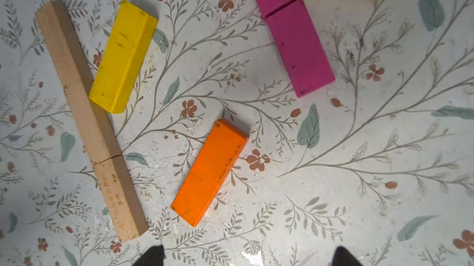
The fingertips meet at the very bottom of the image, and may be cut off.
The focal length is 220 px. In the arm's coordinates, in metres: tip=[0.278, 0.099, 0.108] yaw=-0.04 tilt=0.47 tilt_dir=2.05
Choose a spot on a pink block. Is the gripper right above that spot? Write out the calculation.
Pink block: pixel (293, 31)
Spot straight below the gripper: (279, 189)
Gap right in the picture ~ 0.011 m
Gap up in the picture ~ 0.117 m
Picture right, in the arm's axes = (cos(yaw), sin(yaw)) = (cos(-0.04), sin(-0.04)) = (0.999, -0.040)
Picture up, in the arm's axes = (-sin(yaw), cos(yaw)) = (0.040, 0.999)
Move = gap right * picture right + gap up * picture up = 0.011 * (0.999, -0.040) + 0.117 * (0.040, 0.999) = (0.016, 0.116) m
Target = tip + move = (0.278, 0.099) + (0.016, 0.116) = (0.294, 0.215) m
Length of the move = sqrt(0.016**2 + 0.116**2) = 0.117 m
Lined up (within 0.02 m)? 0.117 >= 0.02, so no
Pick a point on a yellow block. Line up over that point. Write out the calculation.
Yellow block: pixel (134, 25)
Spot straight below the gripper: (279, 189)
Gap right in the picture ~ -0.124 m
Gap up in the picture ~ 0.131 m
Picture right, in the arm's axes = (cos(yaw), sin(yaw)) = (cos(-0.04), sin(-0.04)) = (0.999, -0.040)
Picture up, in the arm's axes = (-sin(yaw), cos(yaw)) = (0.040, 0.999)
Move = gap right * picture right + gap up * picture up = -0.124 * (0.999, -0.040) + 0.131 * (0.040, 0.999) = (-0.119, 0.136) m
Target = tip + move = (0.278, 0.099) + (-0.119, 0.136) = (0.159, 0.235) m
Length of the move = sqrt((-0.119)**2 + 0.136**2) = 0.181 m
Lined up already (within 0.02 m)? 0.181 >= 0.02, so no
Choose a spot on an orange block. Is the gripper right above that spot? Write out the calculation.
Orange block: pixel (227, 140)
Spot straight below the gripper: (279, 189)
Gap right in the picture ~ -0.042 m
Gap up in the picture ~ 0.040 m
Picture right, in the arm's axes = (cos(yaw), sin(yaw)) = (cos(-0.04), sin(-0.04)) = (0.999, -0.040)
Picture up, in the arm's axes = (-sin(yaw), cos(yaw)) = (0.040, 0.999)
Move = gap right * picture right + gap up * picture up = -0.042 * (0.999, -0.040) + 0.040 * (0.040, 0.999) = (-0.040, 0.042) m
Target = tip + move = (0.278, 0.099) + (-0.040, 0.042) = (0.238, 0.141) m
Length of the move = sqrt((-0.040)**2 + 0.042**2) = 0.058 m
Lined up (within 0.02 m)? 0.058 >= 0.02, so no
